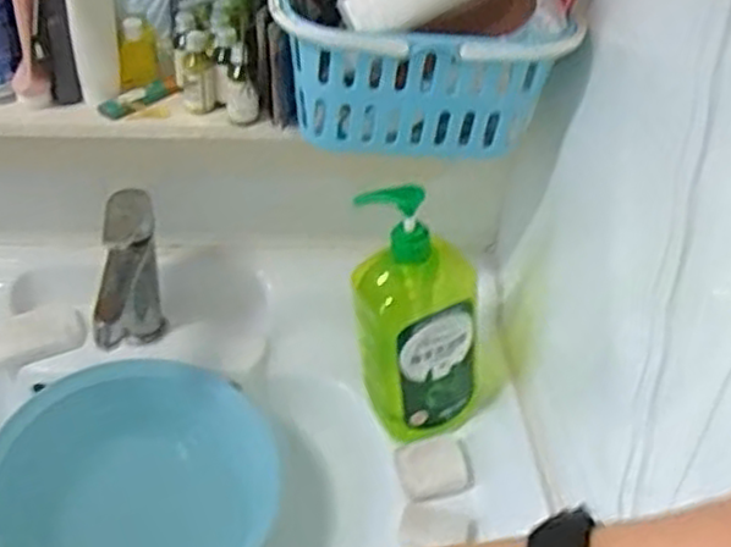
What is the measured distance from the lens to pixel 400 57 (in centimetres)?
65.6

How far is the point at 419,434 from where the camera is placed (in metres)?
0.864

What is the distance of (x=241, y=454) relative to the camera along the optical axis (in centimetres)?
90.9

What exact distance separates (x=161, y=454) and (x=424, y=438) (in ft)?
0.905

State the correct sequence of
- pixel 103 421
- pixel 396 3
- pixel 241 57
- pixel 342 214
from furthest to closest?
pixel 342 214 > pixel 103 421 > pixel 241 57 > pixel 396 3

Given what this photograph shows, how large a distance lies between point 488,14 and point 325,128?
0.172 meters

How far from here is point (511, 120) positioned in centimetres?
71.2

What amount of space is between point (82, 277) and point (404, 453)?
403 millimetres

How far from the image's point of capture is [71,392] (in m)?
0.873

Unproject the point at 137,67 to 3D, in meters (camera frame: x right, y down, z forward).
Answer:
(-0.216, -0.195, 0.780)

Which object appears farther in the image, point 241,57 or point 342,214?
point 342,214

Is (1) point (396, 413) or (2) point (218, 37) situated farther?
(1) point (396, 413)

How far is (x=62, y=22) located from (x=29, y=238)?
0.298 metres

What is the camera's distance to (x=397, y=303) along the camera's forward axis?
790 millimetres

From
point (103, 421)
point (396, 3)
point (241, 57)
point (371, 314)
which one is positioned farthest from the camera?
point (103, 421)

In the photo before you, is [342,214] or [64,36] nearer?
[64,36]

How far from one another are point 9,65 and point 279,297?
38.0 cm

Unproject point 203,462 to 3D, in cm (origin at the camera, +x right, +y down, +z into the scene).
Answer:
(-17.2, 20.0, 90.2)

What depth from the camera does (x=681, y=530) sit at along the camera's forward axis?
0.303 meters

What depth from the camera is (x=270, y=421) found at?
0.918 m

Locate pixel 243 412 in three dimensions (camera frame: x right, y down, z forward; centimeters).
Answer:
(-13.2, 14.9, 91.6)

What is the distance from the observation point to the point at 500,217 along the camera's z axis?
0.957 meters

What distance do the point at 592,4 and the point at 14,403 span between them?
26.66 inches
